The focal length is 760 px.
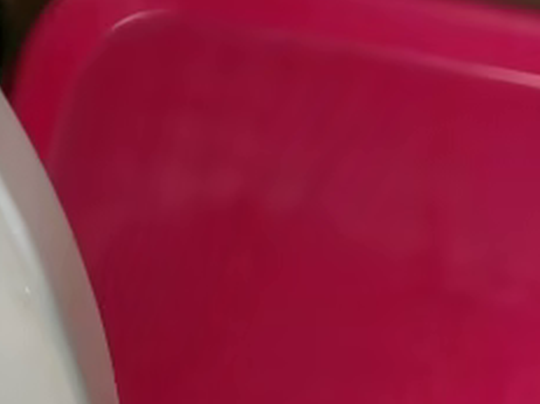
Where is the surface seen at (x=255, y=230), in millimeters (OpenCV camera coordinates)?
(-5, 9, 238)

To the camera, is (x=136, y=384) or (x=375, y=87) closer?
(x=136, y=384)

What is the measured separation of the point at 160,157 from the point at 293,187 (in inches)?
1.67

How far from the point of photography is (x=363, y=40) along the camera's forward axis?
256mm

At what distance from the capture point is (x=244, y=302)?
232 mm

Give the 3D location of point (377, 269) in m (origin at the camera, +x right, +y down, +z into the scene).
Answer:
(0.031, 0.020, 0.241)

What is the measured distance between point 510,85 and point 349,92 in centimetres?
5.1

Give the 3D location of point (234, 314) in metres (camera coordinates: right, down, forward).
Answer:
(-0.011, 0.034, 0.231)

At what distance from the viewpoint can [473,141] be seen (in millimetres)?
255

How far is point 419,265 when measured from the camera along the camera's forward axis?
0.243 metres

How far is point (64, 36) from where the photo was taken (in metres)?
0.236

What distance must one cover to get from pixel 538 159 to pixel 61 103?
0.150 metres

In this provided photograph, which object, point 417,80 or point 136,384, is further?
point 417,80

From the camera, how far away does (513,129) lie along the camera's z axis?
0.846 ft

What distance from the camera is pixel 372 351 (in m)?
0.235

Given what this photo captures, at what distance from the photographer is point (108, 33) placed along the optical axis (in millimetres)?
244

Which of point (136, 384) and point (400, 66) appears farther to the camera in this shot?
point (400, 66)

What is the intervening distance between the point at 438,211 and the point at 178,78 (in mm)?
90

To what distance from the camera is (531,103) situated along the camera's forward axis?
10.27 inches

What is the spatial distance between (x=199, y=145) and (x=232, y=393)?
0.076 metres

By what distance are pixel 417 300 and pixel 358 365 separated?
0.027 metres
